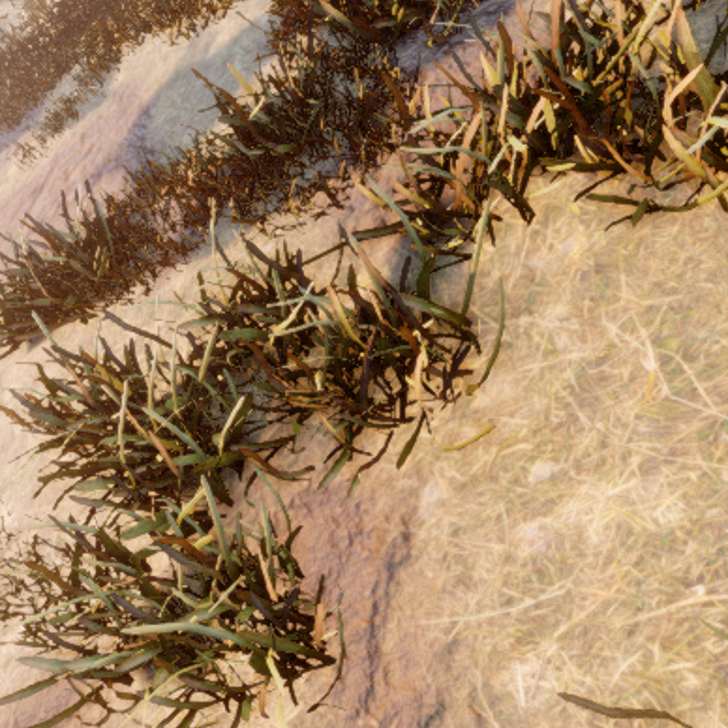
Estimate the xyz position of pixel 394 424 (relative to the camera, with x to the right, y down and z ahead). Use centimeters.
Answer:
(26, 51, 478)

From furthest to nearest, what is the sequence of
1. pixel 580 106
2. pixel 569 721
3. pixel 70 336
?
1. pixel 70 336
2. pixel 580 106
3. pixel 569 721

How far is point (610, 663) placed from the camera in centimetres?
309

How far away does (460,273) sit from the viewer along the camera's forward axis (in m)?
5.32

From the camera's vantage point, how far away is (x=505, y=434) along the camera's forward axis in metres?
4.26

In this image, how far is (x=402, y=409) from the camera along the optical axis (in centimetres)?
477

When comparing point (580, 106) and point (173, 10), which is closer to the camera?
point (580, 106)

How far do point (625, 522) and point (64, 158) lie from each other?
40.7 feet

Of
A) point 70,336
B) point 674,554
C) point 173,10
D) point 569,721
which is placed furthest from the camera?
point 173,10

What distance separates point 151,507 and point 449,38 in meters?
5.96

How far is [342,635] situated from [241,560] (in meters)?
1.02

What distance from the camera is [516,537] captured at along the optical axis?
3797mm

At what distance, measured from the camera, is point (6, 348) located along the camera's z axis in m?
9.67

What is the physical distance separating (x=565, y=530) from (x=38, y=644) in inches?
184

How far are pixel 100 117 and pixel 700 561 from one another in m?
12.8

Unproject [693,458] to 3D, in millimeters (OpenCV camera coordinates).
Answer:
(2004, 583, 3481)

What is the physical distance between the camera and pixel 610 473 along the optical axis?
3700 millimetres

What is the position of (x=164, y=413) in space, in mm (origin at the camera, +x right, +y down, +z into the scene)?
(-1898, 515, 5874)

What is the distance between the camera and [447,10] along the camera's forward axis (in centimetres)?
693

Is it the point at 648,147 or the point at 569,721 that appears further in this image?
the point at 648,147

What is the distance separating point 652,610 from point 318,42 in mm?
8441

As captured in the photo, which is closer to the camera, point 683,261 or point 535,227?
point 683,261

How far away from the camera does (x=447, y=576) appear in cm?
390
